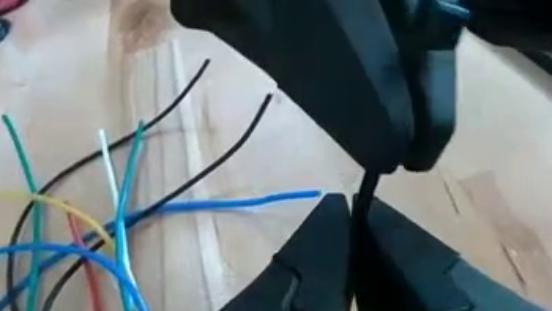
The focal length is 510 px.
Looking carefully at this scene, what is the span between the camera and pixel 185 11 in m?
0.128

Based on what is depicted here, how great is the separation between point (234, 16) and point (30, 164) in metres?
0.185

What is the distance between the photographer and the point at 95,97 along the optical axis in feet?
0.959

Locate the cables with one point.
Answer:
(95,247)

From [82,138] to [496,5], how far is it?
205 mm

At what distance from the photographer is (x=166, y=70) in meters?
0.299

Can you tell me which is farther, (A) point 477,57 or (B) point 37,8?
(B) point 37,8

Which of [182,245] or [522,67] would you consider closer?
[182,245]

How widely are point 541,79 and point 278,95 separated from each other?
0.408ft

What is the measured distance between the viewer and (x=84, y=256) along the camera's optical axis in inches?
7.90

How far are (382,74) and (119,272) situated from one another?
144 mm

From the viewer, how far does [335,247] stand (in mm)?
78

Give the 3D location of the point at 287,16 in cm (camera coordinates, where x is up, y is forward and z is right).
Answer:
(2.4, 8.7, 0.2)

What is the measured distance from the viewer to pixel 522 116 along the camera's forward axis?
20.8 cm

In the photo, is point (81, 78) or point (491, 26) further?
point (81, 78)

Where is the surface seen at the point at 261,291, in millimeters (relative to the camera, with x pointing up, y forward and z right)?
(-17, 66, -2)

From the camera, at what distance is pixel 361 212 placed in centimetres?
9.3

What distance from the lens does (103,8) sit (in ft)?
1.267
